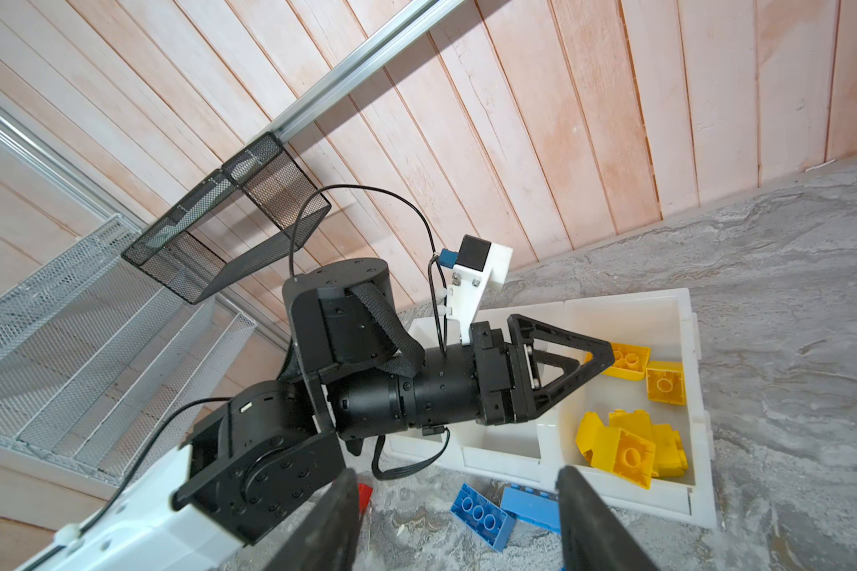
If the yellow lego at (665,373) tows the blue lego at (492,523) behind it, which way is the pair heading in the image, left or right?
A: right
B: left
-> A
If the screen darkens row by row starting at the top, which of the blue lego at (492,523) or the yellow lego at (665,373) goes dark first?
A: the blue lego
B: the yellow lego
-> B
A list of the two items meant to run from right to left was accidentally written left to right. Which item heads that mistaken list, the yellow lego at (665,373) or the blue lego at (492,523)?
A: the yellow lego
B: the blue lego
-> B
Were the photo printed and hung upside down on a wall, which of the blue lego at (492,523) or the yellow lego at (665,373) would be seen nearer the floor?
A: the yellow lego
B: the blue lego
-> A
